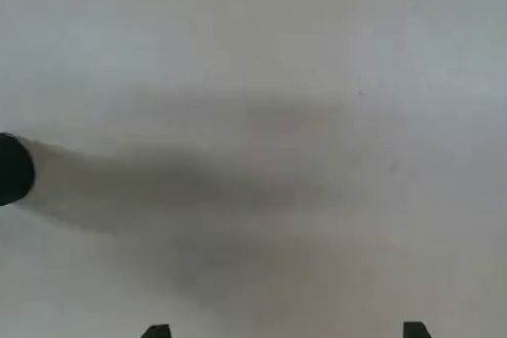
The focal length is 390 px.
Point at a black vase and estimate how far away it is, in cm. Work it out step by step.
Location: (10, 165)
Edges: (11, 136), (11, 202)
Apparent size = 202 - 136 = 66 px
Physical size ~ 8.3 cm
Depth = focal length * physical size / apparent size = 390 * 8.3 / 66 = 49.0 cm
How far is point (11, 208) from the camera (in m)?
0.529
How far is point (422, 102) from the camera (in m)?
0.426
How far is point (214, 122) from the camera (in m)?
0.463
